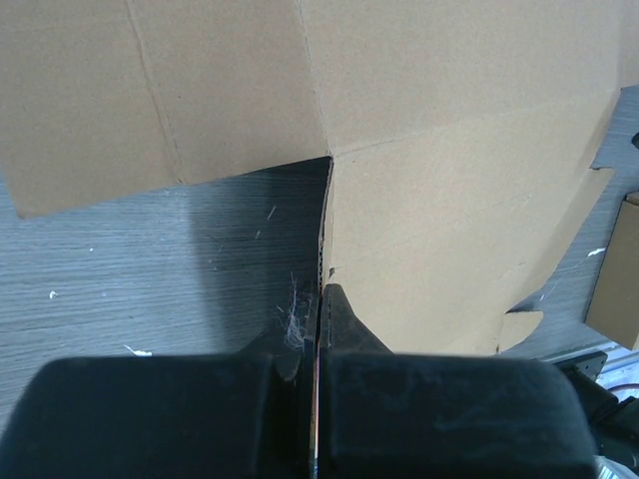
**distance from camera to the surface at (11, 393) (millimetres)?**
Somewhere near 232 millimetres.

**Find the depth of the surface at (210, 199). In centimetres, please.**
I'd estimate 23.8 centimetres.

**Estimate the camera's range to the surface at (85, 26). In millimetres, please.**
Estimated at 165 millimetres.

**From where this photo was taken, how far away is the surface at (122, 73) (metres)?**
Estimated at 0.175 metres.

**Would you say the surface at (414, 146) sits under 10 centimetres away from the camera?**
No.

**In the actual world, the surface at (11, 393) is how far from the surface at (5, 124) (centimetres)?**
Roughly 16.5 centimetres.

